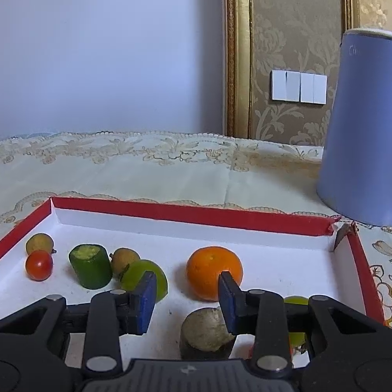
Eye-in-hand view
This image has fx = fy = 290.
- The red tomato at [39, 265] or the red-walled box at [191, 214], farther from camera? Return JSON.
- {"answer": "red-walled box"}
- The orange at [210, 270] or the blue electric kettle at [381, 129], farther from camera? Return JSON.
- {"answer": "blue electric kettle"}
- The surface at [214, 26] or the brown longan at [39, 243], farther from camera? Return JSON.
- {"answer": "surface at [214, 26]"}
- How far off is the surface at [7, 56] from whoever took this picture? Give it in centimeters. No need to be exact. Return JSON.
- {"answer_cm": 80}
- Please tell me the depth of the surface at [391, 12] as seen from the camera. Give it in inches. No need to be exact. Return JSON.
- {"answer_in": 26}
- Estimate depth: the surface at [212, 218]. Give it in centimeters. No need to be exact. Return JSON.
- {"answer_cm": 27}
